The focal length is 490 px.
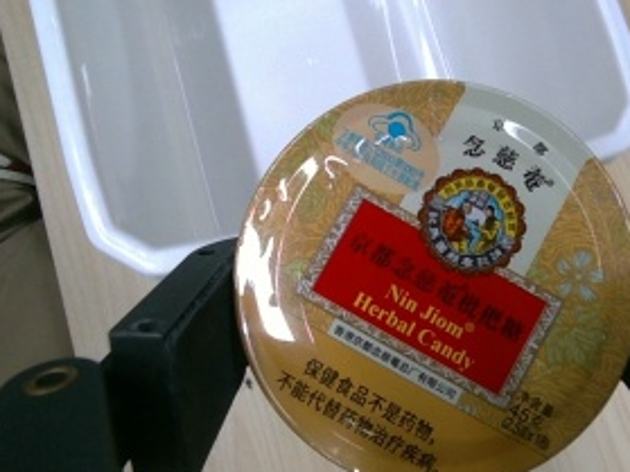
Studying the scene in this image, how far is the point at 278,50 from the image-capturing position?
293mm

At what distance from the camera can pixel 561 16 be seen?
0.969 ft

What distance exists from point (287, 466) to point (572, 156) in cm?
23.4

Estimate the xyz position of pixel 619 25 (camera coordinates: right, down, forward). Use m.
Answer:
(0.199, -0.138, 0.295)

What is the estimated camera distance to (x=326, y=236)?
0.262 feet

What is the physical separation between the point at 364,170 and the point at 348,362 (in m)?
0.031

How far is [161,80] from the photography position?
0.957 feet

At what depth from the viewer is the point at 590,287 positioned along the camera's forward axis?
76 millimetres

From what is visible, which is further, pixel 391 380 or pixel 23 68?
pixel 23 68

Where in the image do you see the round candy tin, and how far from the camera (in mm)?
(439, 285), 78 mm

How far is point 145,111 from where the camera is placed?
0.948 ft

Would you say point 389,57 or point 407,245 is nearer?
point 407,245

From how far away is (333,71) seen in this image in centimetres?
29.1

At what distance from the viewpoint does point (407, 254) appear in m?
0.078

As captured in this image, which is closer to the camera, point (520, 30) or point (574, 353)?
point (574, 353)

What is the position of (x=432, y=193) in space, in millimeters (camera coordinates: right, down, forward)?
(19, -7, 78)

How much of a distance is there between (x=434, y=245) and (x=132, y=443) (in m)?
0.053

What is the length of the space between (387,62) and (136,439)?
26.6 cm
